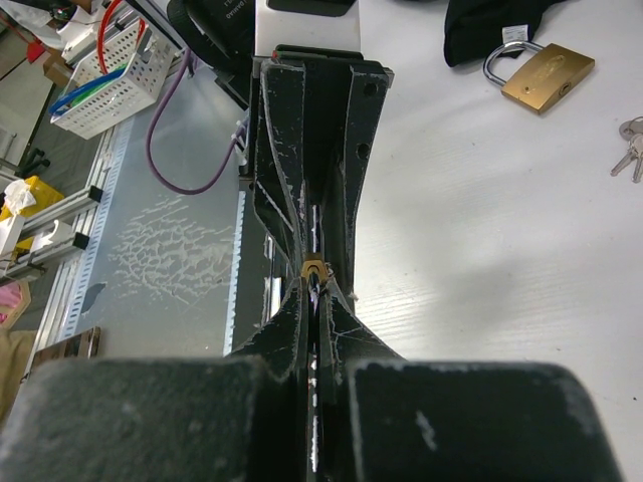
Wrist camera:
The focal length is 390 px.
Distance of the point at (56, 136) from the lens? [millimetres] 3458 millimeters
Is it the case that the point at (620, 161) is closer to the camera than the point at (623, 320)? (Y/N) N
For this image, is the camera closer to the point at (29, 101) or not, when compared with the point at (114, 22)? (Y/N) N
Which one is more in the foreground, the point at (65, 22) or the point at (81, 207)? The point at (81, 207)
